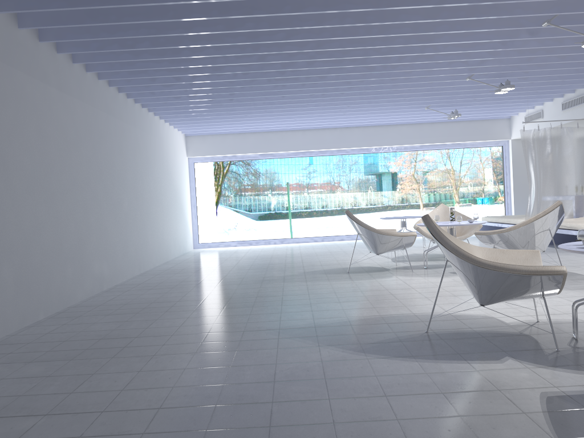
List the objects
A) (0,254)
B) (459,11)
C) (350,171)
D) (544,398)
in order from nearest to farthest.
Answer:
(544,398)
(0,254)
(459,11)
(350,171)

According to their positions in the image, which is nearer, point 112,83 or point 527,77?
point 112,83

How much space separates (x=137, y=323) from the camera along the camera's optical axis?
3980 mm

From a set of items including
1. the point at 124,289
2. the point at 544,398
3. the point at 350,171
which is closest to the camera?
the point at 544,398

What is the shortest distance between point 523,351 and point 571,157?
6.45 m

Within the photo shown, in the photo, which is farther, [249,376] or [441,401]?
[249,376]

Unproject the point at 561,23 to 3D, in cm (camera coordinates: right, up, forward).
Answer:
(262, 190, 491)

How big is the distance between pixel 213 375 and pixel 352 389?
0.75m

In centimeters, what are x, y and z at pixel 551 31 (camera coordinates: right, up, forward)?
(270, 195, 526)

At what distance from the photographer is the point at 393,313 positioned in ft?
12.6

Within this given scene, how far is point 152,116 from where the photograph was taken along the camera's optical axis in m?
8.29

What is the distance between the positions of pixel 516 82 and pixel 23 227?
6.70 meters

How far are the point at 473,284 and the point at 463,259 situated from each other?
0.63 feet

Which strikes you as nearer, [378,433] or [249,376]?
[378,433]

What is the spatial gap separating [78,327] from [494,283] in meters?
3.05

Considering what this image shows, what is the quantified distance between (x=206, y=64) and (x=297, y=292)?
271cm

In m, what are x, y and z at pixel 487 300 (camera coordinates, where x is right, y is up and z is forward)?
(1.13, -0.47, 2.92)

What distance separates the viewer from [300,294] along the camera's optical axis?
190 inches

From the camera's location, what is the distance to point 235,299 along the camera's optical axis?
4.75 metres

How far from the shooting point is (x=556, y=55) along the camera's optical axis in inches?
248

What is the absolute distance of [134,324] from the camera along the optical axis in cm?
394

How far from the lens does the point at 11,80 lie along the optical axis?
160 inches

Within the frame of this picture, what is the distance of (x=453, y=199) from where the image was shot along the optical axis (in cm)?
1271
